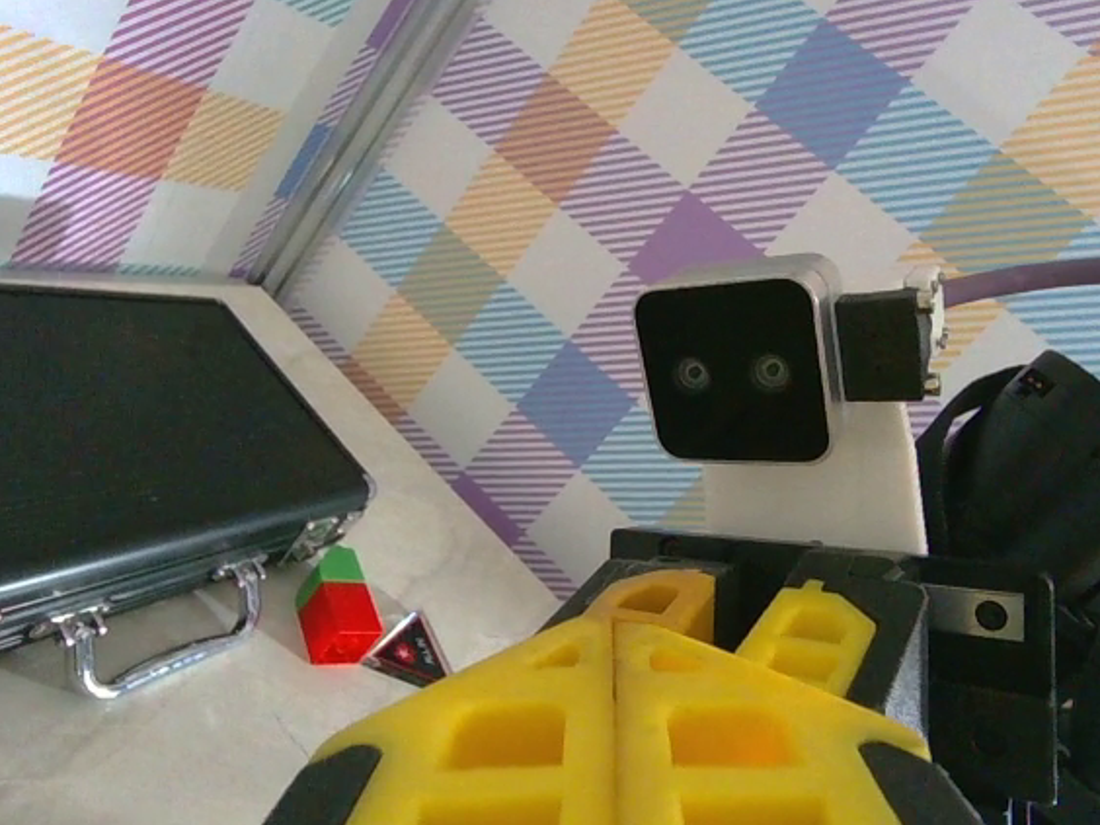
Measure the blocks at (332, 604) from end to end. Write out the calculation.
True size ≈ 6.3 cm
Opposite edges: (319, 564), (352, 662)
Size in pixels = √((352 − 319)² + (662 − 564)²) = 103 px
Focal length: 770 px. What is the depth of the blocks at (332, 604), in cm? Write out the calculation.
Depth = focal length × true size ÷ size in pixels = 770 × 6.3 ÷ 103 = 47.1 cm
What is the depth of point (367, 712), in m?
0.453
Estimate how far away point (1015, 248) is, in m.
0.600
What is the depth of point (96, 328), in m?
0.458
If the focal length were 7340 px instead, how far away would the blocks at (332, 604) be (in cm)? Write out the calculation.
Depth = focal length × true size ÷ size in pixels = 7340 × 6.3 ÷ 103 = 449.0 cm
